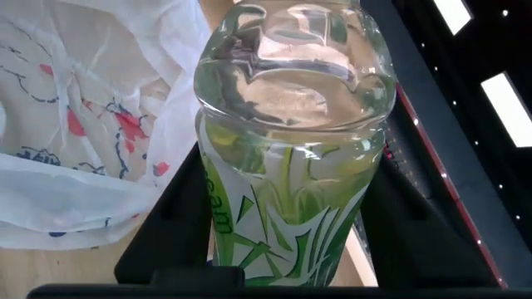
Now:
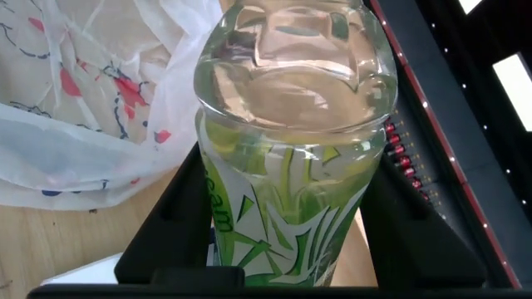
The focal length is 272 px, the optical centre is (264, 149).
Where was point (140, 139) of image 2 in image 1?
[139, 173]
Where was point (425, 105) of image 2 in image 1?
[416, 122]
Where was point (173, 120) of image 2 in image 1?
[171, 152]
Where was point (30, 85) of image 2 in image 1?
[40, 129]
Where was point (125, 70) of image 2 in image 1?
[127, 105]
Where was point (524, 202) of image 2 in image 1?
[517, 217]
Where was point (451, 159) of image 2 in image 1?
[443, 175]
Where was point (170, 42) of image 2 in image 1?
[169, 77]
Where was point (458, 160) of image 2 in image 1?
[450, 176]
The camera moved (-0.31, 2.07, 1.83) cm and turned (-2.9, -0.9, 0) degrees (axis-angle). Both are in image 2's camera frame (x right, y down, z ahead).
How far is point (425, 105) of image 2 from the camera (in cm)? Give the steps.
Same point in image 1: (416, 122)
Lens distortion: small
Without the rotation = (416, 122) rotated by (2.9, 0.9, 0) degrees = (423, 108)
Shift in y = 108 − 105 = 3 px, too small to triangulate
Depth by eye ≈ 205.9 cm
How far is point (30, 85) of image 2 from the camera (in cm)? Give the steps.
Same point in image 1: (40, 129)
Lens distortion: small
Without the rotation = (40, 129) rotated by (2.9, 0.9, 0) degrees = (46, 115)
Shift in y = 115 − 85 = 30 px
Pixels from centre = 115 − 149 = -34 px
Depth = (focal length × move down − pixels from centre × move ahead) ÷ shift = (272 × 2.07 − (-34) × 1.83) ÷ 30 = (563.04 − (-62.22)) ÷ 30 = 625.26 ÷ 30 = 20.8 cm
